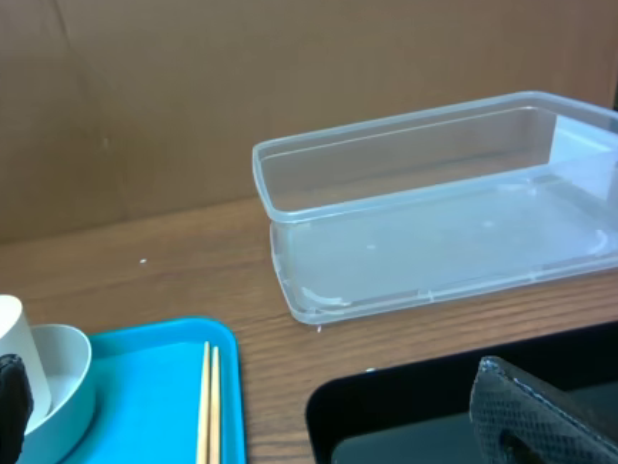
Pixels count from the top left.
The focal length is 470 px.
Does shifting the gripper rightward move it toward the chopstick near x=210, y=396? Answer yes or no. No.
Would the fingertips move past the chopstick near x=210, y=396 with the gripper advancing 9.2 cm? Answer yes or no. No.
